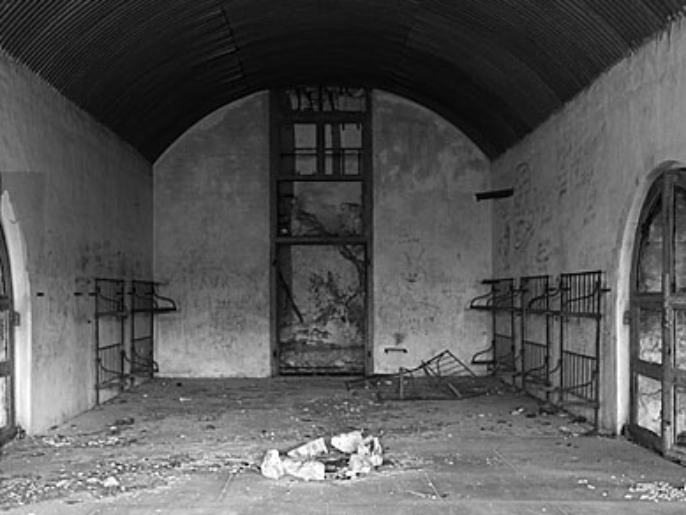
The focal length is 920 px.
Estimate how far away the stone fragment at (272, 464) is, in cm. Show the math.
Endpoints: (272, 448), (272, 479)
Actual span ~ 24.5 cm
Span in pixels = 479 - 448 = 31 px
Depth = focal length * actual span / span in pixels = 920 * 24.5 / 31 = 727.1 cm
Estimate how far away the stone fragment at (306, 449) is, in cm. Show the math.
Endpoints: (287, 456), (327, 442)
Actual span ~ 35.4 cm
Span in pixels = sqrt((327 - 287)**2 + (456 - 442)**2) = 42 px
Depth = focal length * actual span / span in pixels = 920 * 35.4 / 42 = 775.4 cm
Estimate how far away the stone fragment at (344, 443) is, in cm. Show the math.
Endpoints: (329, 442), (362, 442)
Actual span ~ 28.4 cm
Span in pixels = 362 - 329 = 33 px
Depth = focal length * actual span / span in pixels = 920 * 28.4 / 33 = 791.8 cm
